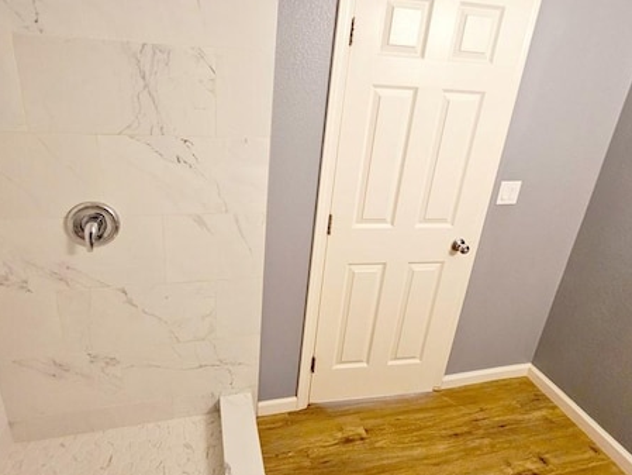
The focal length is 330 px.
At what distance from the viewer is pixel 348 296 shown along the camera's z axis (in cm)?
157

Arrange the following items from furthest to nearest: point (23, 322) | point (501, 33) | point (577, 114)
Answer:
point (577, 114), point (501, 33), point (23, 322)

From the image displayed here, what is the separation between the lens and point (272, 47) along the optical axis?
0.94 meters

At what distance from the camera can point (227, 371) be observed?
136cm

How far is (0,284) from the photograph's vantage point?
38.0 inches

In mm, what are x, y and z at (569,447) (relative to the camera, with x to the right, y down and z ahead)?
(1151, 949, 1767)

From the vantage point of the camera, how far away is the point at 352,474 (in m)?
1.50

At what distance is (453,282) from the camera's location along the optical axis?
1.70 m

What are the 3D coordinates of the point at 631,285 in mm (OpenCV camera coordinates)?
(1366, 189, 1622)

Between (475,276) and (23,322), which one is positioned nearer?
(23,322)

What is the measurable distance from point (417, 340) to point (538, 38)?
4.76 feet

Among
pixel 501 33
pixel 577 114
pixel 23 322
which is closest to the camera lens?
pixel 23 322

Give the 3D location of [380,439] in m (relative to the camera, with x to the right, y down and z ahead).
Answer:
(0.28, 0.91, 1.66)

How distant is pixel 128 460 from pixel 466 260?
1627 millimetres

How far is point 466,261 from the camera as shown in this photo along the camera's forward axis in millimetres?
1667

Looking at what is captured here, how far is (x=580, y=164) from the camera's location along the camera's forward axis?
1653mm

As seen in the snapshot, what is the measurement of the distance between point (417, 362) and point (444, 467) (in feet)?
1.39

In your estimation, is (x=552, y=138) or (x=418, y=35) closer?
(x=418, y=35)

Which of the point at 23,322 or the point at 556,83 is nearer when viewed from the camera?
the point at 23,322

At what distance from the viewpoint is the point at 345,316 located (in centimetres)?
161

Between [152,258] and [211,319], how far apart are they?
0.33 metres

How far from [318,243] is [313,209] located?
15cm

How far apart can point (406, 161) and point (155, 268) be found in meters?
1.06
